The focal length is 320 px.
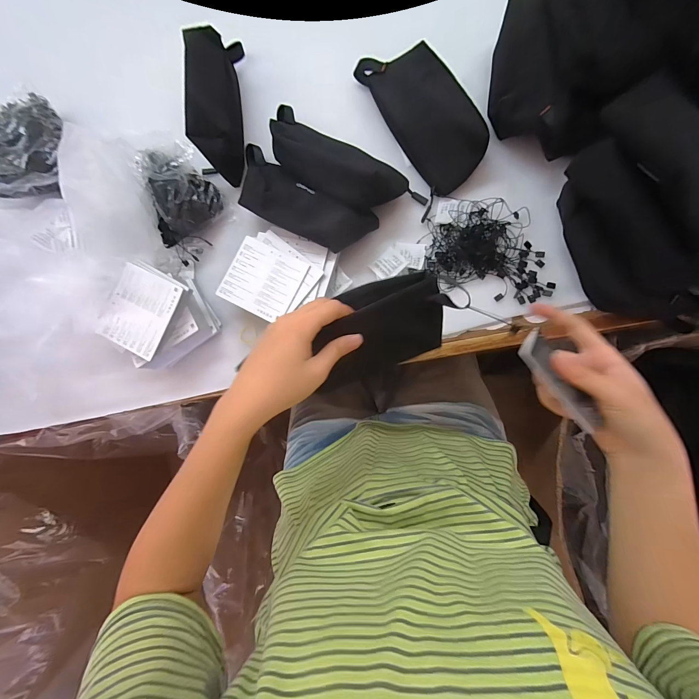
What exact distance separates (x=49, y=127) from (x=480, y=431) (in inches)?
31.18

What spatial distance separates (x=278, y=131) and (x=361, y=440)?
0.405m

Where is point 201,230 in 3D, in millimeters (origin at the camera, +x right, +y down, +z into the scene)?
(-212, -170, 451)

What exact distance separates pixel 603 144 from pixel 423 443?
0.376 meters

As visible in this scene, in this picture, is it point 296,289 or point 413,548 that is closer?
point 413,548

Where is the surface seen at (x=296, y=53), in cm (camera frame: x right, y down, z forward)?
(-8.0, -44.8, 47.9)

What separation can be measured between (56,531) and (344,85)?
1042 mm

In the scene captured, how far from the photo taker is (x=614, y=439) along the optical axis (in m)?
0.279

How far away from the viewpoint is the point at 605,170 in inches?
12.64

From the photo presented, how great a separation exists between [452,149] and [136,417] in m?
0.765

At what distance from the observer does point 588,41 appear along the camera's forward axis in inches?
12.43

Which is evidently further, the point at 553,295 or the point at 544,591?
the point at 553,295

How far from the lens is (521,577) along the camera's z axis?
0.244 meters

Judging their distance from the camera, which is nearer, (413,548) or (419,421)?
(413,548)

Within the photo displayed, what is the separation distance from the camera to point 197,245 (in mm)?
454

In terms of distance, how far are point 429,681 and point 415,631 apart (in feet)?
0.083

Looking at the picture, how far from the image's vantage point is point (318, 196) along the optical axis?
40.1cm

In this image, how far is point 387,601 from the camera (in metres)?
0.223

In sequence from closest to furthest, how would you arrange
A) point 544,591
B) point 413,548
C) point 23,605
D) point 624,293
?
1. point 544,591
2. point 413,548
3. point 624,293
4. point 23,605

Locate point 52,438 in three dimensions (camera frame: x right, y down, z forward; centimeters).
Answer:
(-63.2, 19.0, 67.3)

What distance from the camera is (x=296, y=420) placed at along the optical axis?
21.19 inches

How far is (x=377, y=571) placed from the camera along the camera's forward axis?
25.2cm

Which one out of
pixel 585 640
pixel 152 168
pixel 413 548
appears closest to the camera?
pixel 585 640
